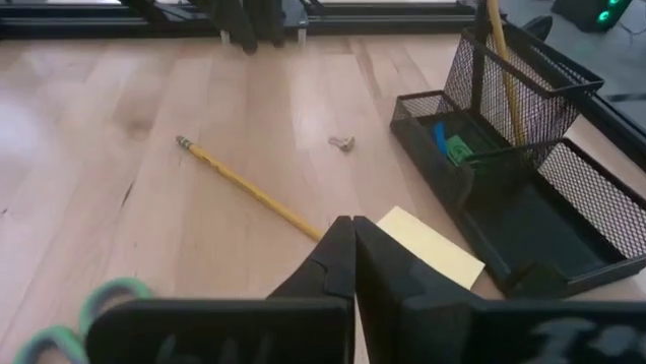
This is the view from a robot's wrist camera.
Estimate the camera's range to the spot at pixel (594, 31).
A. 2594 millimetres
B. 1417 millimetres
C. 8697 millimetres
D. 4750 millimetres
A. 2594 millimetres
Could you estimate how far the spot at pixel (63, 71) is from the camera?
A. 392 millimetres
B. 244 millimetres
A. 392 millimetres
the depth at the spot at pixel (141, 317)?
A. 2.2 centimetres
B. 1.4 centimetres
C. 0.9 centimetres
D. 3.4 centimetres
D. 3.4 centimetres
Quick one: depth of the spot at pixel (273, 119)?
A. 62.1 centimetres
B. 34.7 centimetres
B. 34.7 centimetres
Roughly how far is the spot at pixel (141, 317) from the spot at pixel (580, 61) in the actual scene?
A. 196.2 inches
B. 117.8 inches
B. 117.8 inches
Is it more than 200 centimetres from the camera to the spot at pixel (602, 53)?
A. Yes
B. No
A. Yes
